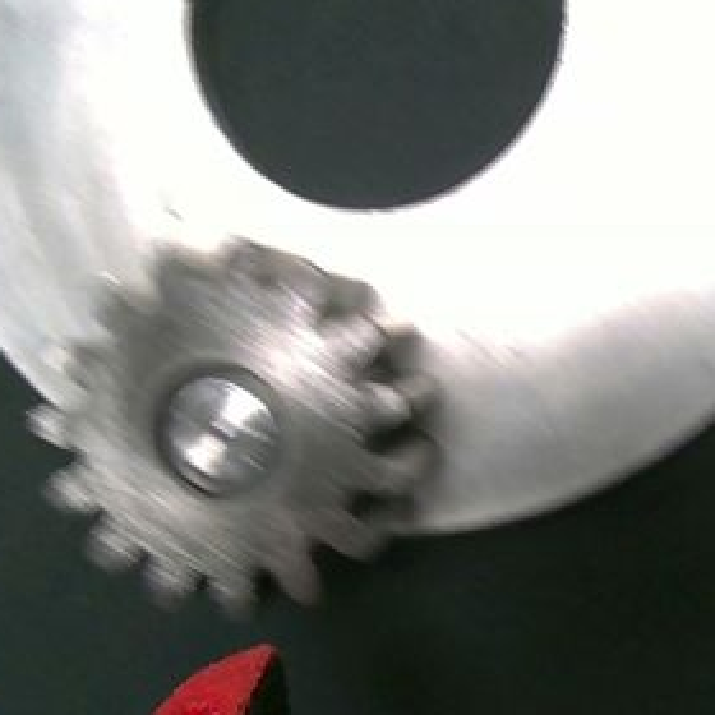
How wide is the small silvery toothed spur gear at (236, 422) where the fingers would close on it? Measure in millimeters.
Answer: 38
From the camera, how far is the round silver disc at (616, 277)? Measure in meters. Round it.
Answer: 0.13
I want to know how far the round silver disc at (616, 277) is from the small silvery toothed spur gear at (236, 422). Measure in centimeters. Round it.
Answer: 5
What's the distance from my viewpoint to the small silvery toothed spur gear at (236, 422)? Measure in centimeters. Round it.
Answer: 11
